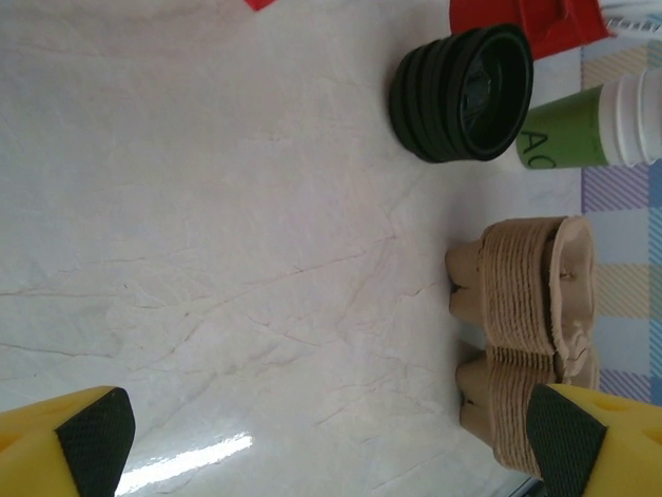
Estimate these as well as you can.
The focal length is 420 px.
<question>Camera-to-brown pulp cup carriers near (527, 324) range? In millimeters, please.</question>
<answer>Close to 304 millimeters.</answer>
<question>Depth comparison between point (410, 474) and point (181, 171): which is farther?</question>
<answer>Point (410, 474) is more distant.</answer>
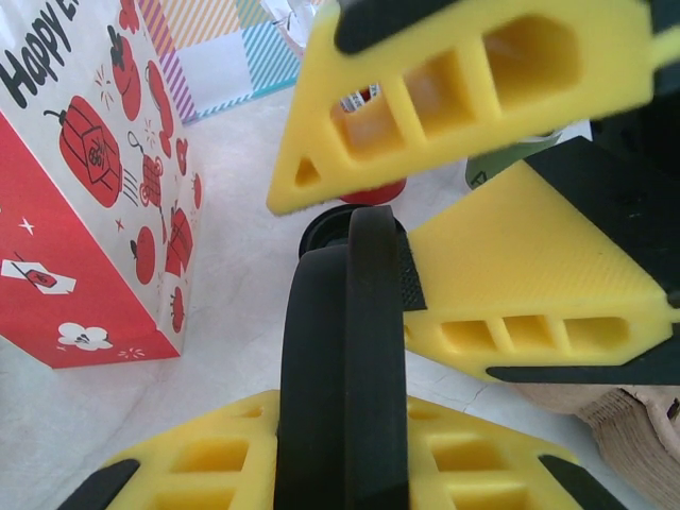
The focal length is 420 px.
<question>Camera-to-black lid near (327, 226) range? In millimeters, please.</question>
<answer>Close to 357 millimeters.</answer>
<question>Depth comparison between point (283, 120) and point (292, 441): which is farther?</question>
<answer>Point (283, 120) is more distant.</answer>
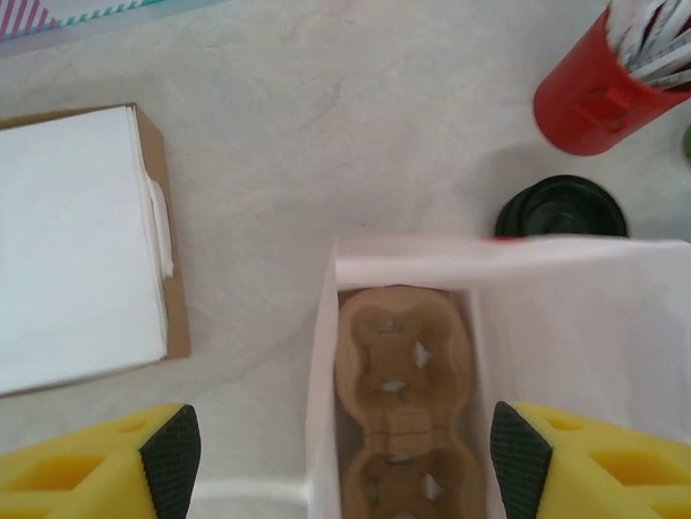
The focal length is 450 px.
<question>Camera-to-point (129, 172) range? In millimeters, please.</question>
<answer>Close to 342 millimeters.</answer>
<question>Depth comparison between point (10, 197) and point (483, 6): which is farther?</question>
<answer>Point (483, 6) is more distant.</answer>
